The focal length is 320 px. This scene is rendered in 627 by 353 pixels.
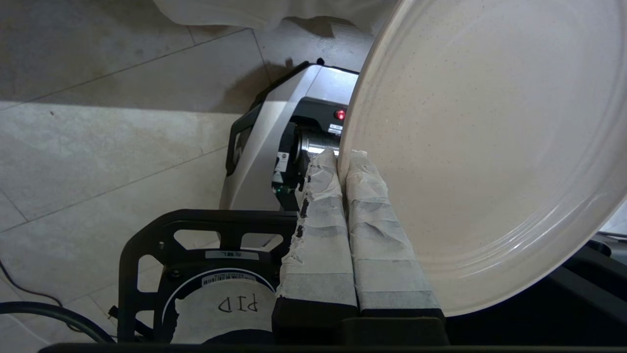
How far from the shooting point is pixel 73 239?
3.624ft

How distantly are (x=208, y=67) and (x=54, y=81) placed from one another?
0.431 metres

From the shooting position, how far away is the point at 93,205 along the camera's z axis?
1078mm

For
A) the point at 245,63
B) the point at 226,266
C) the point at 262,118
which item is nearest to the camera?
the point at 226,266

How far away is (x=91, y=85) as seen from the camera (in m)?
0.942

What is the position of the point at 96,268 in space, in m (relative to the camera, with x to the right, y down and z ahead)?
(-0.804, 0.327, 1.168)

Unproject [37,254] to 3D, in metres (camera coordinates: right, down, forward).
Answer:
(-0.959, 0.257, 1.093)

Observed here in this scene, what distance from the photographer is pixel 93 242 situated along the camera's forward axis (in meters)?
1.127

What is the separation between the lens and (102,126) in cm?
99.4

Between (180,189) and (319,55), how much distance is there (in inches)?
26.69

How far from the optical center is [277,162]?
0.962 metres

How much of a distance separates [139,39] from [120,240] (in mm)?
691

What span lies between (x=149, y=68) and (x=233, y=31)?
28.0 cm

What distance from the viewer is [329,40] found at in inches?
42.26

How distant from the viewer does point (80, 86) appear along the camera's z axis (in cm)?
93.5

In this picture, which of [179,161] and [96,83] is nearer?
[96,83]

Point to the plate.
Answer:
(485, 147)

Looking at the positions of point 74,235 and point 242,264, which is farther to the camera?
point 74,235
